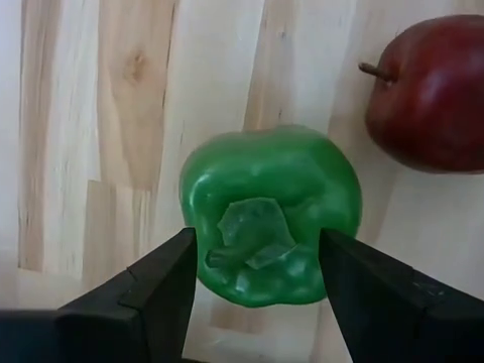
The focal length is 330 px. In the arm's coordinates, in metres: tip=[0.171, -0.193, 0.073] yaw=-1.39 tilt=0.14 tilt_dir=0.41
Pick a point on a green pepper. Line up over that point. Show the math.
Green pepper: at (270, 190)
Spot straight below the gripper: (258, 232)
Gap right in the image ≈ 0.004 m
Gap up in the image ≈ 0.015 m
Image right, in the arm's axes = (cos(yaw), sin(yaw)) = (cos(-1.39), sin(-1.39)) = (0.180, -0.984)
Image up, in the arm's axes = (-sin(yaw), cos(yaw)) = (0.984, 0.180)
Move = gap right * image right + gap up * image up = 0.004 * (0.180, -0.984) + 0.015 * (0.984, 0.180) = (0.015, -0.001) m
Target = tip + move = (0.171, -0.193) + (0.015, -0.001) = (0.186, -0.194) m
Distance to move = sqrt(0.015^2 + (-0.001)^2) = 0.015 m
Lined up before moving (within 0.02 m)? 0.015 < 0.02, so yes
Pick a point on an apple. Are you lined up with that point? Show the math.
Apple: at (459, 111)
Spot straight below the gripper: (258, 232)
Gap right in the image ≈ 0.073 m
Gap up in the image ≈ 0.043 m
Image right, in the arm's axes = (cos(yaw), sin(yaw)) = (cos(-1.39), sin(-1.39)) = (0.180, -0.984)
Image up, in the arm's axes = (-sin(yaw), cos(yaw)) = (0.984, 0.180)
Move = gap right * image right + gap up * image up = 0.073 * (0.180, -0.984) + 0.043 * (0.984, 0.180) = (0.055, -0.064) m
Target = tip + move = (0.171, -0.193) + (0.055, -0.064) = (0.226, -0.257) m
Distance to move = sqrt(0.055^2 + (-0.064)^2) = 0.084 m
Lined up (within 0.02 m)? 0.084 >= 0.02, so no
